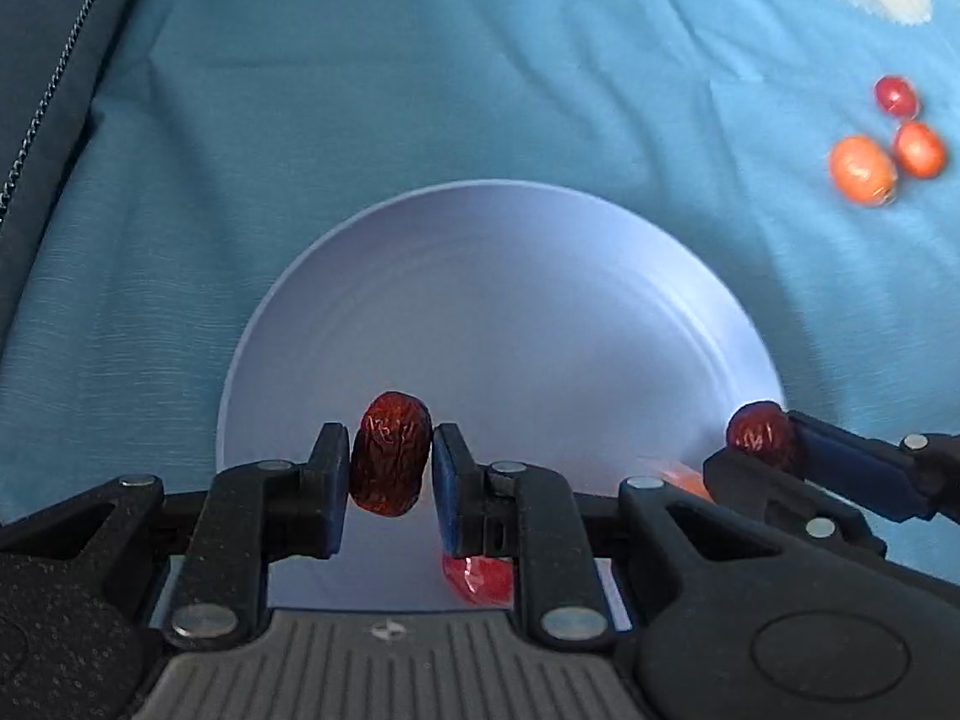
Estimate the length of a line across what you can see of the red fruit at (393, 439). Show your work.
Real size ≈ 2.9 cm
Edge pixels: (375, 513), (405, 394)
Apparent size = sqrt((405 - 375)^2 + (513 - 394)^2) = 123 px
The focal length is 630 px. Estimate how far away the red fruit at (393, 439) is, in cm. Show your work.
Distance from the camera = focal length * real size / apparent size = 630 * 2.9 / 123 = 14.9 cm
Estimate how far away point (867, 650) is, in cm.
4.4
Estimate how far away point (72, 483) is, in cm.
19.3
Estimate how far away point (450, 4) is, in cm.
34.0
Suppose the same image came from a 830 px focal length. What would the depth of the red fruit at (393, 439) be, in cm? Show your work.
Distance from the camera = focal length * real size / apparent size = 830 * 2.9 / 123 = 19.6 cm
